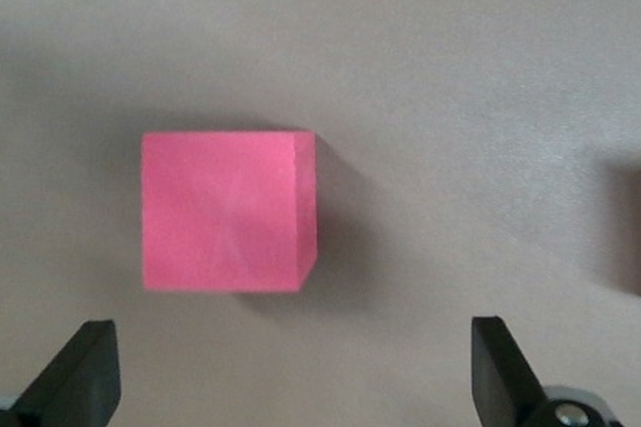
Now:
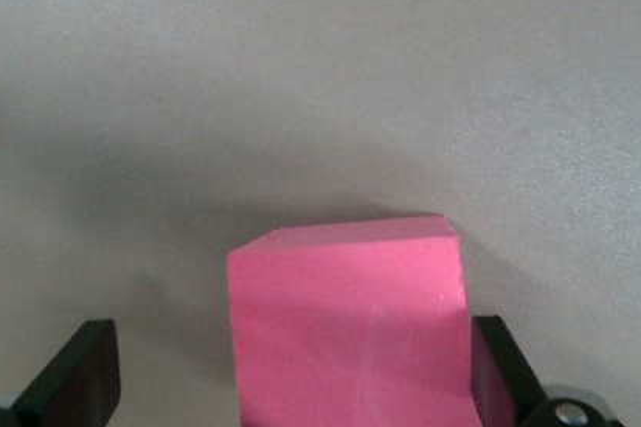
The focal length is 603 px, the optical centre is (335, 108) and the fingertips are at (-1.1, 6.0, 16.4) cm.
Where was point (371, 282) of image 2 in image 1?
[243, 171]
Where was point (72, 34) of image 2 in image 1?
out of view
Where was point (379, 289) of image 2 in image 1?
[247, 176]
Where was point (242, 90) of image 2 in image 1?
[176, 28]
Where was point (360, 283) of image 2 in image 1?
[235, 171]
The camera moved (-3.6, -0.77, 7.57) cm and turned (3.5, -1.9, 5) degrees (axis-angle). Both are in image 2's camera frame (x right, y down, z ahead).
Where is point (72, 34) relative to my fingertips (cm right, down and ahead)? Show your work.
In image 1: out of view, so can't triangulate
Depth ≈ 22.8 cm
Right of the camera = (x - centre x) · depth / focal length = (72 - 335) · 22.8 / 603 = -9.9 cm
Down from the camera = (y - centre y) · depth / focal length = (34 - 108) · 22.8 / 603 = -2.8 cm
Offset = (right, down, depth) - fingertips = (-9.9, -2.8, 22.8) - (-1.1, 6.0, 16.4) = (-8.8, -8.8, 6.4) cm
Would the fingertips close on that exact spot? no
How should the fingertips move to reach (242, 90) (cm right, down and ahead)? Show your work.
In image 1: (176, 28)
Lens distortion: small
With the camera's turn undone = (176, 28) rotated by (-3.5, 1.9, -5) degrees = (193, 79)
Disparity in x = 193 - 242 = -49 px
Pixels from centre = 193 - 335 = -142 px
Depth = (focal length · move right - pixels from centre · move ahead) / disparity = (603 · (-3.6) - (-142) · 7.57) / (-49) = (-2170.8 - (-1074.94)) / (-49) = -1095.86 / (-49) = 22.4 cm
Right of the camera = (x - centre x) · depth / focal length = (242 - 335) · 22.4 / 603 = -3.5 cm
Down from the camera = (y - centre y) · depth / focal length = (90 - 108) · 22.4 / 603 = -0.7 cm
Offset = (right, down, depth) - fingertips = (-3.5, -0.7, 22.4) - (-1.1, 6.0, 16.4) = (-2.4, -6.7, 6.0) cm
Would the fingertips close on that exact spot? no
